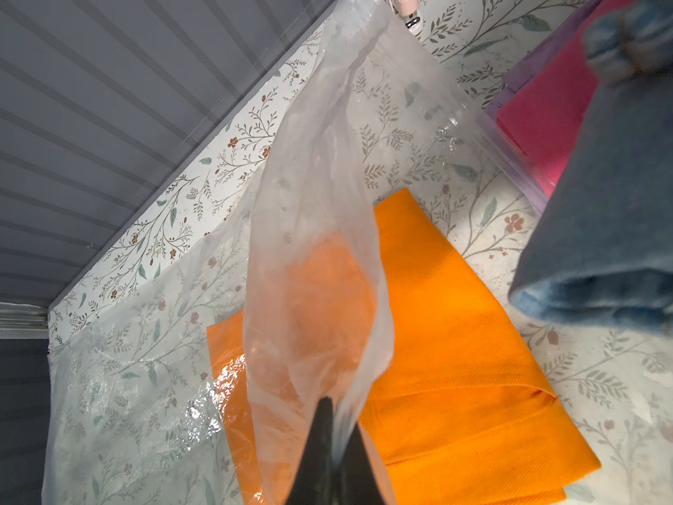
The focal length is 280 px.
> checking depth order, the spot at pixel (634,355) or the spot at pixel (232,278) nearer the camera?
spot at pixel (634,355)
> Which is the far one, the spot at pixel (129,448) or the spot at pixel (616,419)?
spot at pixel (129,448)
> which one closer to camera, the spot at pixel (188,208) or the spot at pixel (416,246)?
spot at pixel (416,246)
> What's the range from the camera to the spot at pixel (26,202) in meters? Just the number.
0.43
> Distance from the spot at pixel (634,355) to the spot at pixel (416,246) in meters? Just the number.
0.17
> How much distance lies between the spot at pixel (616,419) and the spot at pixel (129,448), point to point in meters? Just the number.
0.53
